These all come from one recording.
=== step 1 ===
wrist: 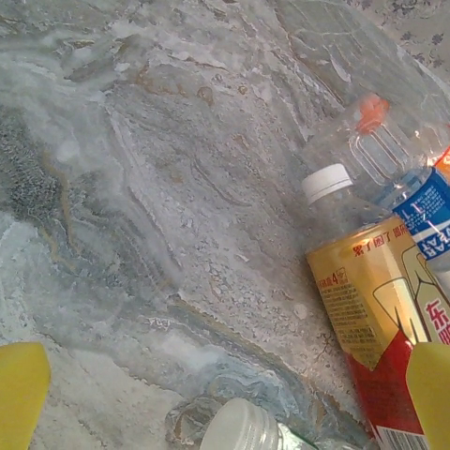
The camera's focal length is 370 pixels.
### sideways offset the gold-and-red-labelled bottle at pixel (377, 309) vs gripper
Right: 8.5cm.

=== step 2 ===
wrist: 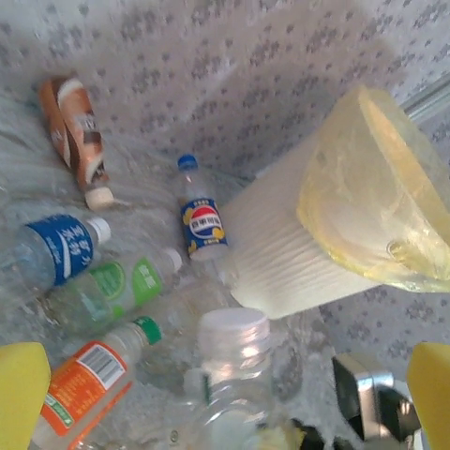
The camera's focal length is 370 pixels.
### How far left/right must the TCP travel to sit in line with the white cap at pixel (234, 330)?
Right: 0.5cm.

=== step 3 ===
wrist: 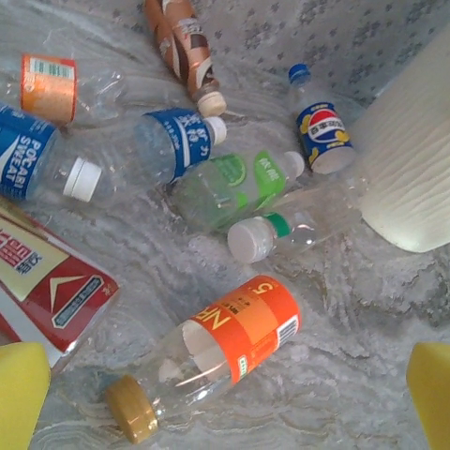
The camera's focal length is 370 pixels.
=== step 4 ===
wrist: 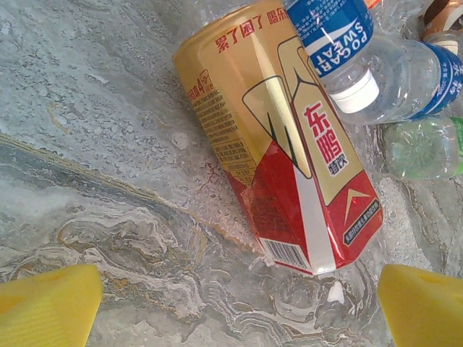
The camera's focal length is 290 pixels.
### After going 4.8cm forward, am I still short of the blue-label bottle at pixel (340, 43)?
Yes.

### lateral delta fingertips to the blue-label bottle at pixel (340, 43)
Right: 5.9cm.

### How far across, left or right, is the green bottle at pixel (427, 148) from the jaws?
Right: 16.7cm.

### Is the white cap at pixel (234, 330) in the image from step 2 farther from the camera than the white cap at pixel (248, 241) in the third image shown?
No.

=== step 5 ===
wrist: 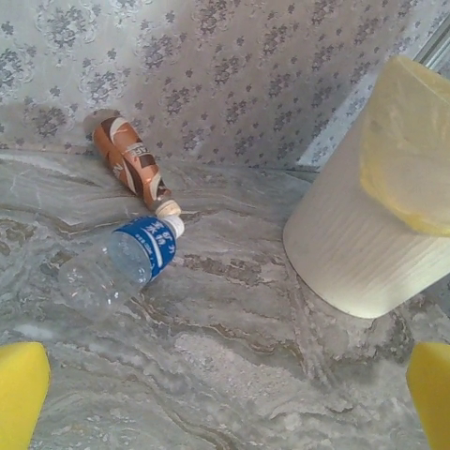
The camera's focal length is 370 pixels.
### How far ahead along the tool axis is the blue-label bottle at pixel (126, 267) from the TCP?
23.5cm.

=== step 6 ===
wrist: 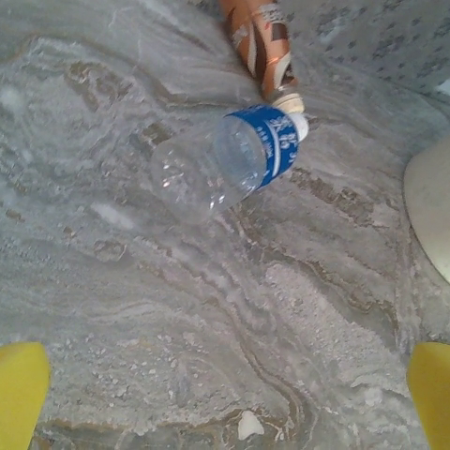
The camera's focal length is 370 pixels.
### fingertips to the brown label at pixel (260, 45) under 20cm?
No.

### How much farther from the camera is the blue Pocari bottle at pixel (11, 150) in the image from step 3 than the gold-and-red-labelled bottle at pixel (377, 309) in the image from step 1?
4.0cm.

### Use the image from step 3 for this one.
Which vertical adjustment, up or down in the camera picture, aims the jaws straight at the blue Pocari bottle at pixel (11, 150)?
Up.

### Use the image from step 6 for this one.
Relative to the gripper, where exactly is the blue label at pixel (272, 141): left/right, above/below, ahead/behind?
Right: 3.6cm, up: 0.6cm, forward: 22.3cm.

